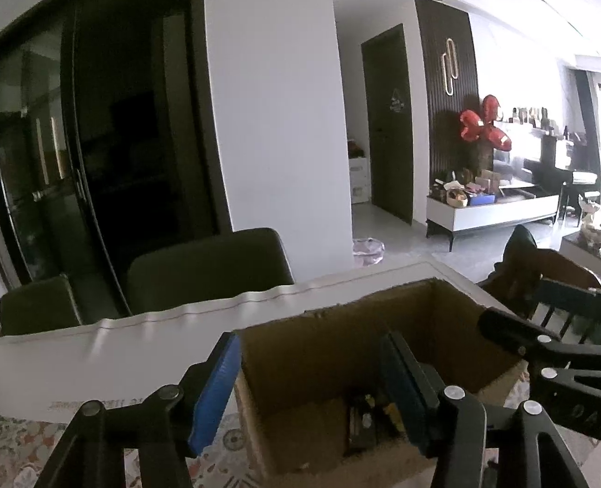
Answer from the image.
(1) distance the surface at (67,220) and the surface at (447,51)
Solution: ~3.052 meters
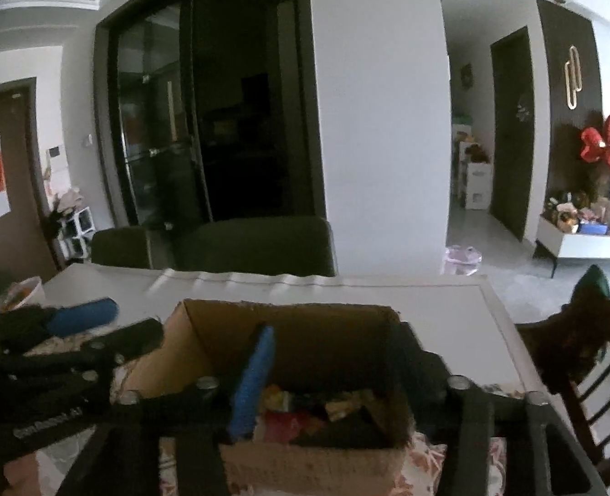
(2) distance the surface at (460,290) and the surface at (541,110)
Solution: ~2.225 meters
